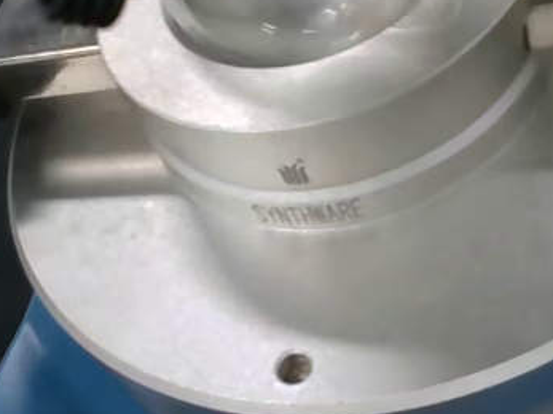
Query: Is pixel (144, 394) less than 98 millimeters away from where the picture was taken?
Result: No.
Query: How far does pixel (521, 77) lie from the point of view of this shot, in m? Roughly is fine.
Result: 0.16 meters.
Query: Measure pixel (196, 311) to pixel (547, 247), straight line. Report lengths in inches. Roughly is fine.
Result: 2 inches.
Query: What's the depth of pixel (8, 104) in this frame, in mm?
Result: 195 millimeters.
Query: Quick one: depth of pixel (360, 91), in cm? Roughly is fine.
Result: 15 centimeters.
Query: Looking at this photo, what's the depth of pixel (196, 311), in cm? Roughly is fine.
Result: 17 centimeters.
